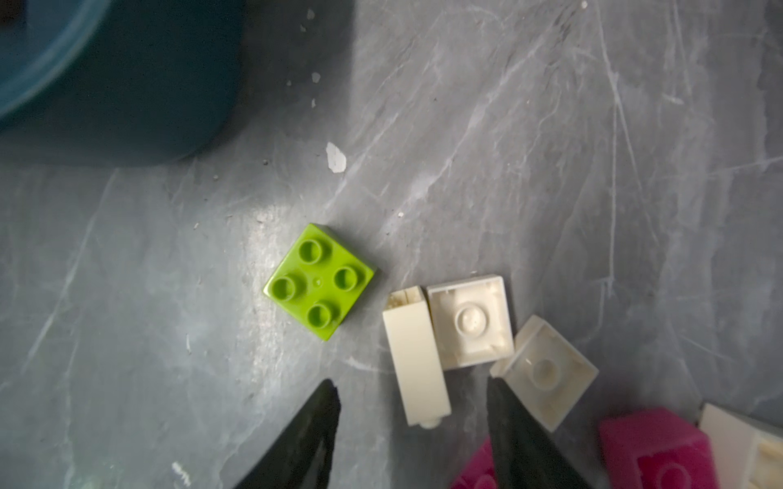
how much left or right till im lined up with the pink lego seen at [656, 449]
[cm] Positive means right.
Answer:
9.8
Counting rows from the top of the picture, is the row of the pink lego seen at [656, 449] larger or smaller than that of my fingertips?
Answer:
larger
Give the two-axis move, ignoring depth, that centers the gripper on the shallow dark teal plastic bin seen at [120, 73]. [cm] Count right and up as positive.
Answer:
[-8.0, 9.1]
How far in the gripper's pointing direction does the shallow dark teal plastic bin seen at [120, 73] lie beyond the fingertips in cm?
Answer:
2.7
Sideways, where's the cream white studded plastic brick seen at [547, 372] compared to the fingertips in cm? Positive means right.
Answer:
6.2
